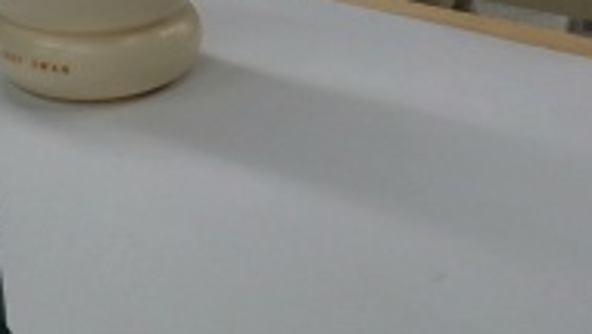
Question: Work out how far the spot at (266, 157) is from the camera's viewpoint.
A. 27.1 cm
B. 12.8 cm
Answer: A.

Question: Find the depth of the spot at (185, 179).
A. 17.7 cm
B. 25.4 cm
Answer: B.

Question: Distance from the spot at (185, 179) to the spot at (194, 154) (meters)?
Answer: 0.018 m.

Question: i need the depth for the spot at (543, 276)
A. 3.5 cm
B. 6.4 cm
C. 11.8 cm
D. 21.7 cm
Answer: D.

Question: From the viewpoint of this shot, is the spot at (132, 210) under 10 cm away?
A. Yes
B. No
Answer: B.

